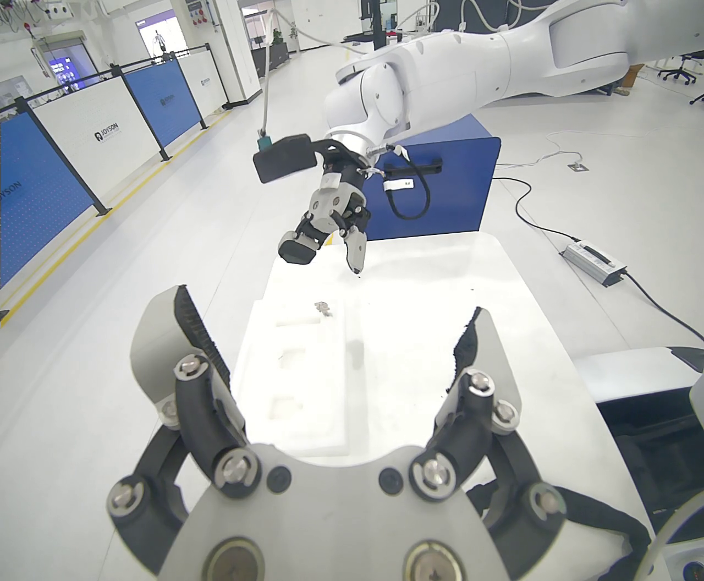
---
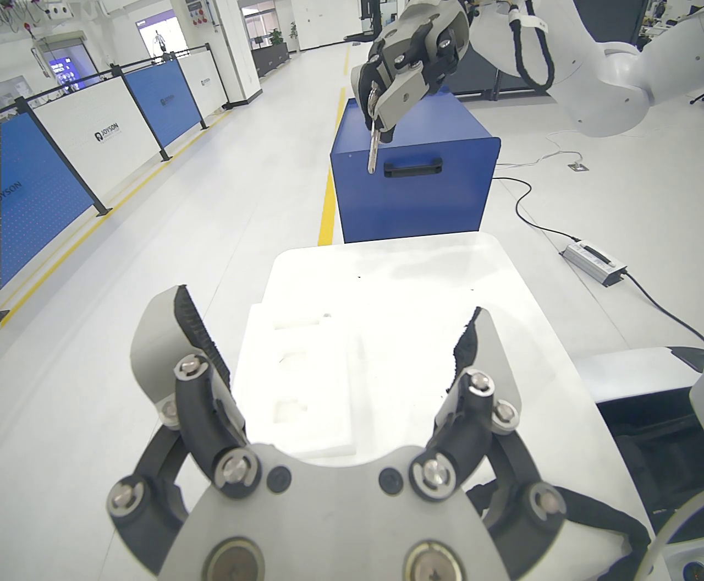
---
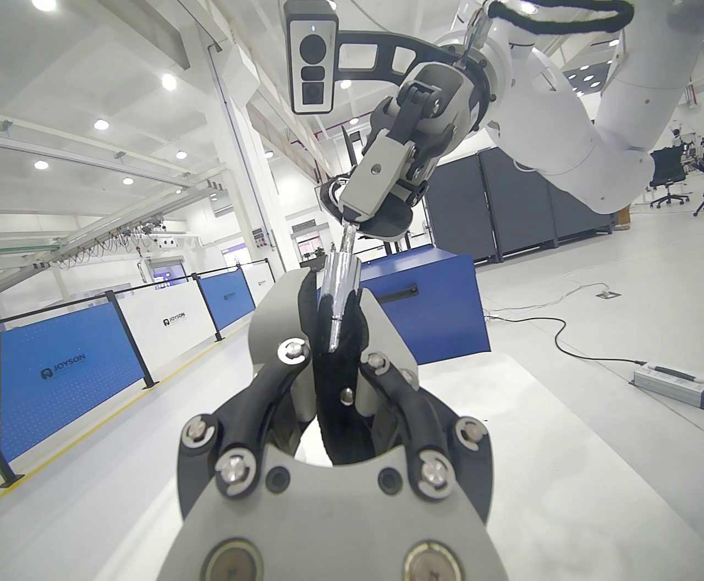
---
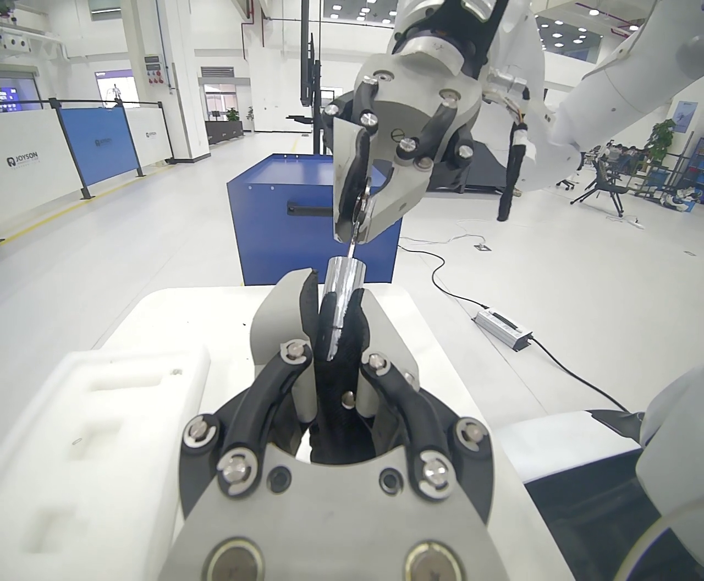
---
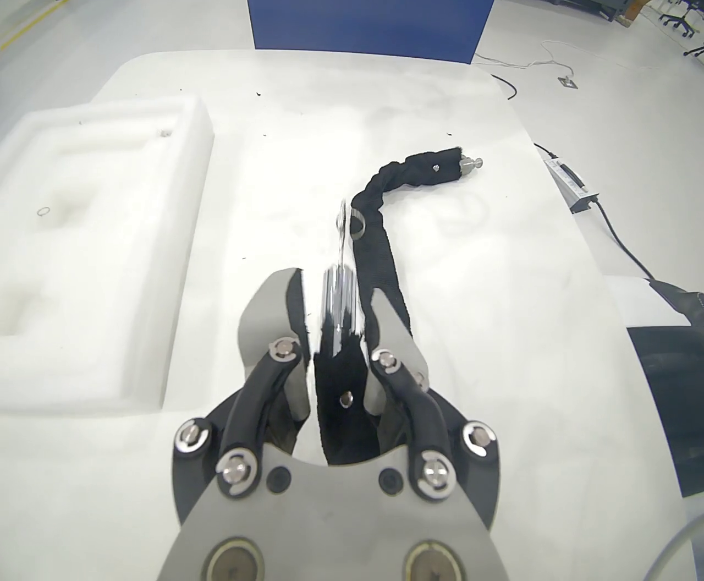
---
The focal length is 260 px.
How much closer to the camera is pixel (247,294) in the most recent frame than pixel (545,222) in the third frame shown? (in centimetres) 346.8
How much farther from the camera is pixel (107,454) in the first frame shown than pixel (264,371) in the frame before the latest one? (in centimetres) 92.7
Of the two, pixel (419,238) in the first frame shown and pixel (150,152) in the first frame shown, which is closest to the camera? pixel (419,238) in the first frame shown
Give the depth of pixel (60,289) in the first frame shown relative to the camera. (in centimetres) 193.5
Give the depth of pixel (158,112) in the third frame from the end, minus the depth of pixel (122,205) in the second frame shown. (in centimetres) 133.1
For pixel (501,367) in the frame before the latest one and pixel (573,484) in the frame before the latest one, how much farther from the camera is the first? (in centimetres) 71.5
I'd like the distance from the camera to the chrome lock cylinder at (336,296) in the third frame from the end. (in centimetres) 12.1
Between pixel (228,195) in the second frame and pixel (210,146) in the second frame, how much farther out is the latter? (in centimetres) 127.8
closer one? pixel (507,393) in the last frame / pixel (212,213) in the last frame pixel (507,393) in the last frame
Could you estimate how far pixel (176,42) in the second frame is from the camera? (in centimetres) 460.5
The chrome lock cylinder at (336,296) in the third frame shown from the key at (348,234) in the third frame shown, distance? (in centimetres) 4.1
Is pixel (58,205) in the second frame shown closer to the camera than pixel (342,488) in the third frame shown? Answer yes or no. no
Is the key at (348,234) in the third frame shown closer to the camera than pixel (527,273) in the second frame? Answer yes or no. yes
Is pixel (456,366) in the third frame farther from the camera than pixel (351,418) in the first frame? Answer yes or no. yes
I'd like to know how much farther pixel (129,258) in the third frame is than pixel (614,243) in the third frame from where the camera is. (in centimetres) 261.7
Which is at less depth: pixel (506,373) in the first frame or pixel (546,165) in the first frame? pixel (506,373) in the first frame
